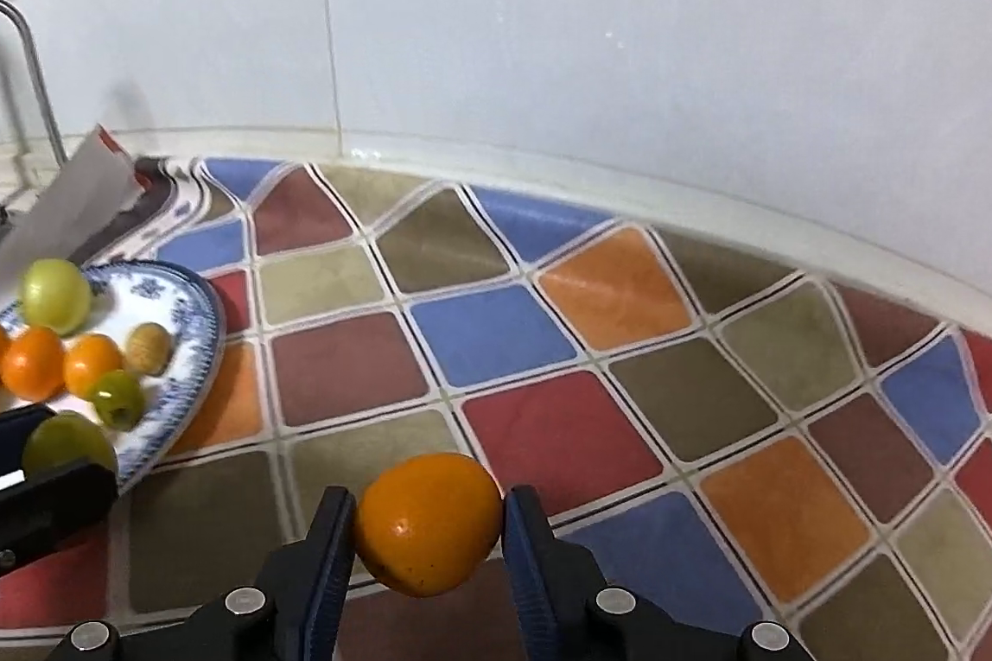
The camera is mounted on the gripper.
| required jaw opening for the small orange fruit at <428, 520> | 3.4 cm |
| nearest pick (the green tomato at <63, 439>, the green fruit at <54, 298>) | The green tomato |
| the green fruit at <54, 298> to the small orange fruit at <428, 520> dist | 28.0 cm |
| the small orange fruit at <428, 520> camera depth | 10.5 cm |
